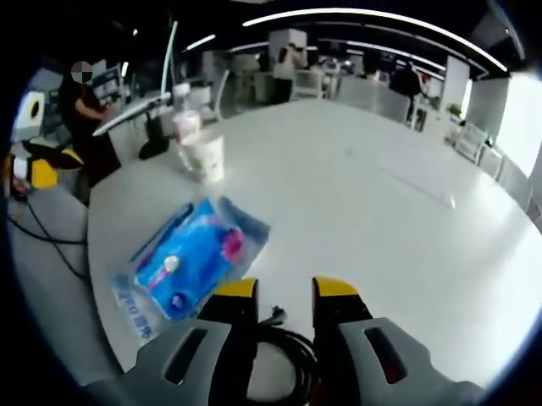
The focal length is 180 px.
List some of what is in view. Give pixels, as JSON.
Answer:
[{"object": "cable", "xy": [285, 348]}]

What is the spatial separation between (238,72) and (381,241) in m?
4.640

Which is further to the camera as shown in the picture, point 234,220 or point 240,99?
point 240,99

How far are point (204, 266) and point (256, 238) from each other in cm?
6.8

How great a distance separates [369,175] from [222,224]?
0.959 feet

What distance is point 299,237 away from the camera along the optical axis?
0.735ft

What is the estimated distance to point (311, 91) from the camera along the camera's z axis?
7.858 feet

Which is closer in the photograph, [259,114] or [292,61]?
[259,114]

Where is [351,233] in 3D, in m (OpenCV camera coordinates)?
(0.096, 0.048, 0.227)

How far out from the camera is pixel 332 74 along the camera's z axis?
276.8 centimetres

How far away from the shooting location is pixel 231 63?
131.20 inches

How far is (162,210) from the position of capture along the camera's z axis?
25.3cm

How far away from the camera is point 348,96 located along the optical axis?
88.9cm

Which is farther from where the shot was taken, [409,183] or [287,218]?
[409,183]

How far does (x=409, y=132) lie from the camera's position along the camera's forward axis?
0.609m

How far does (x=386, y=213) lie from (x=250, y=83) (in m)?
4.333

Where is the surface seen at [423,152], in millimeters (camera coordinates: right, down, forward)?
(490, -156, 457)

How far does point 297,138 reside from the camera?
451 millimetres
